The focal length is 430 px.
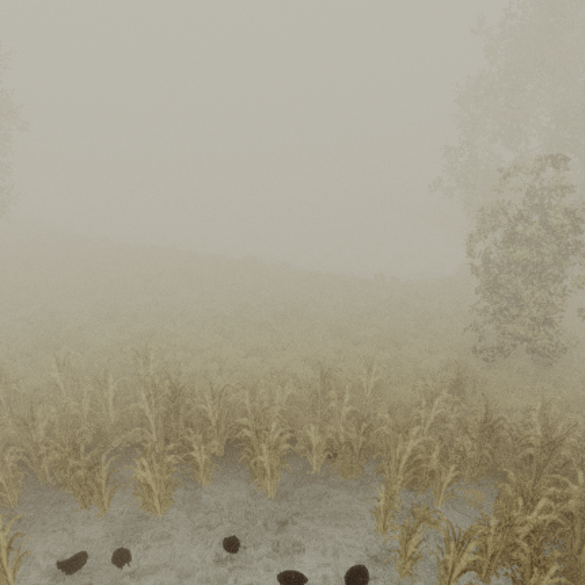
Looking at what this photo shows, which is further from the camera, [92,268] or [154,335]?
[92,268]

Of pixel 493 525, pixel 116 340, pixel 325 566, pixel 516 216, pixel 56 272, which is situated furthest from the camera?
pixel 56 272

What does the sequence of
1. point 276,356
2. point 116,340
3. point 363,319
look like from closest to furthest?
point 276,356 → point 116,340 → point 363,319

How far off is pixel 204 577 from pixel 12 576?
112 inches

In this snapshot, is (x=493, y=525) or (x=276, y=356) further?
(x=276, y=356)

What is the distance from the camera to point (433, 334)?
15.4m

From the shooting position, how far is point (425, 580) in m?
6.41

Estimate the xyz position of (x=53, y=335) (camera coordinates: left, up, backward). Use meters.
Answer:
(7.74, -1.47, -14.03)

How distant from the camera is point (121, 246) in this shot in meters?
27.5

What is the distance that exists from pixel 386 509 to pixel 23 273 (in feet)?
69.2

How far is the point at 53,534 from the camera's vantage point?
7.09m

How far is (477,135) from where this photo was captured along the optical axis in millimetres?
22124

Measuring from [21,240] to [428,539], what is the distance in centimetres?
2878

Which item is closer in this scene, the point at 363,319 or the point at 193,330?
the point at 193,330

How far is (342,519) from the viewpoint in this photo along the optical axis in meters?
7.56

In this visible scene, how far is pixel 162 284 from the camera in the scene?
20.4 m

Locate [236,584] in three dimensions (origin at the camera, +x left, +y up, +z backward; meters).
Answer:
(0.88, -4.58, -6.29)

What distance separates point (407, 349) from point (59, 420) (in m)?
9.70

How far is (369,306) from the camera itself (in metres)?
18.3
